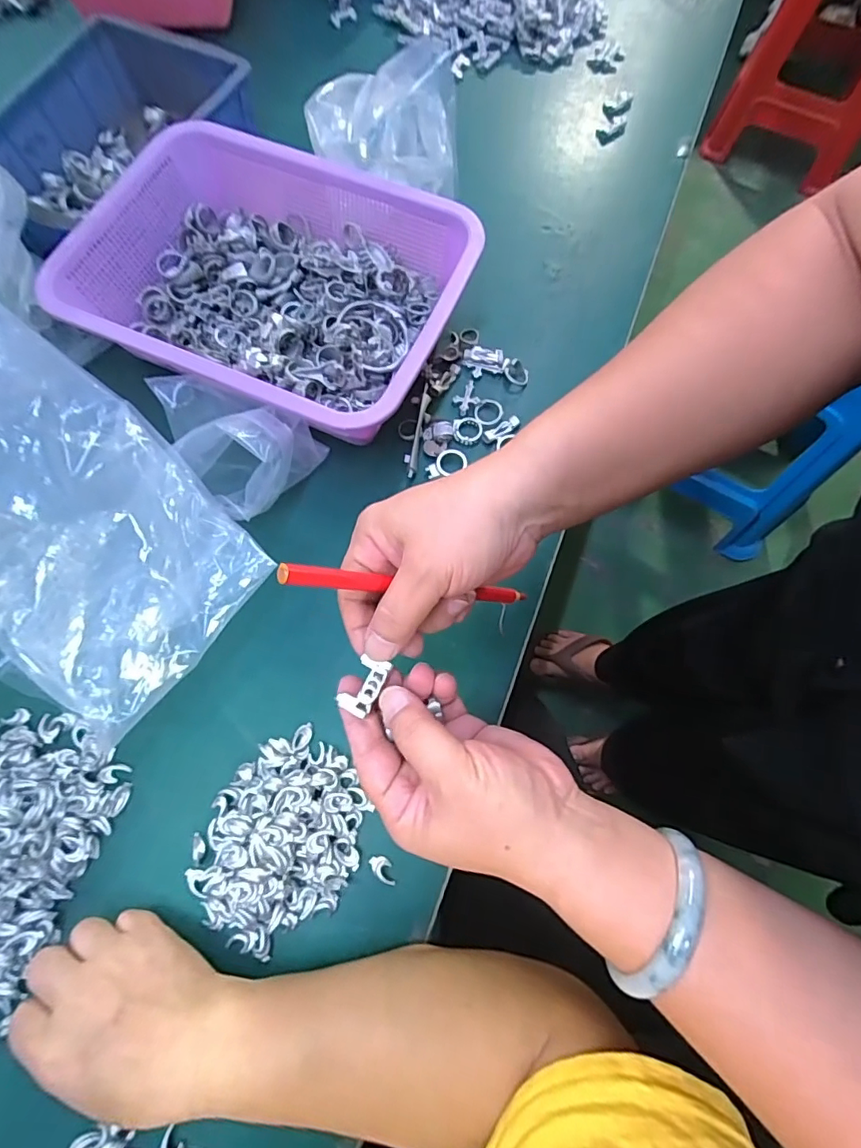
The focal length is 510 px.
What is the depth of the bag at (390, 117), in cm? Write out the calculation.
Endpoints: (422, 37), (422, 190)
Physical size ≈ 13.9 cm
Size in pixels = 190 − 37 = 153 px
Depth = focal length × physical size ÷ size in pixels = 510 × 13.9 ÷ 153 = 46.3 cm
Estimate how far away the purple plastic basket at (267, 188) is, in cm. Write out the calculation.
Endpoints: (100, 199), (439, 337)
Physical size ≈ 30.4 cm
Size in pixels = √((439 − 100)² + (337 − 199)²) = 366 px
Depth = focal length × physical size ÷ size in pixels = 510 × 30.4 ÷ 366 = 42.4 cm
